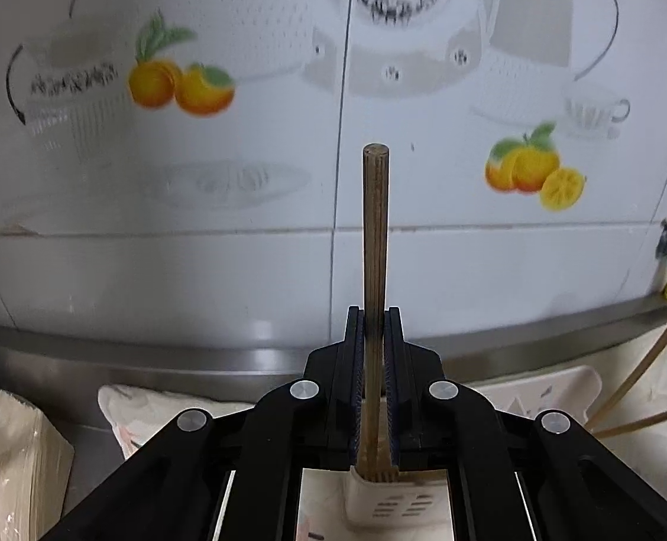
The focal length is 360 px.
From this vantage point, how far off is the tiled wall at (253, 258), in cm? roughly 24.4 cm
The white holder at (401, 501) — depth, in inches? roughly 7.8 in
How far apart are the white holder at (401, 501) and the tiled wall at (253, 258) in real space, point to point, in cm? roughly 18.8 cm
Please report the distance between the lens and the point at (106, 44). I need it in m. roughly 0.147 m
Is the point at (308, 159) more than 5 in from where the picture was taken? yes
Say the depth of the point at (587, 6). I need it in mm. roughly 149 mm
